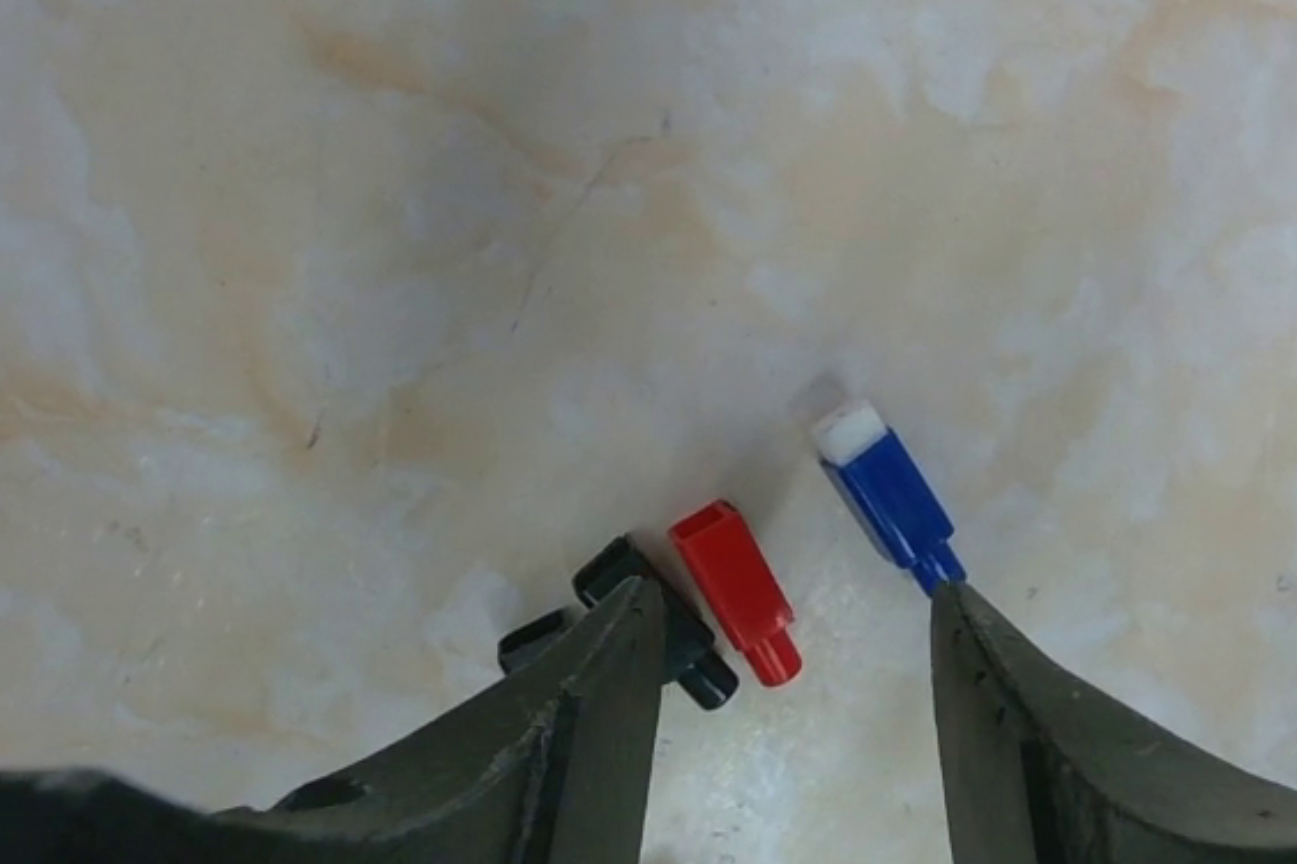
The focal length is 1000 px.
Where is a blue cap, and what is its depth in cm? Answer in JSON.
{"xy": [885, 494], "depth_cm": 18.0}
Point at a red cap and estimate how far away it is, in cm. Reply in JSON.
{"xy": [736, 590], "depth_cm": 17.4}
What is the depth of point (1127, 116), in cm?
19.3
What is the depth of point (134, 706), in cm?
16.1
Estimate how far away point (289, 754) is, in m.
0.17
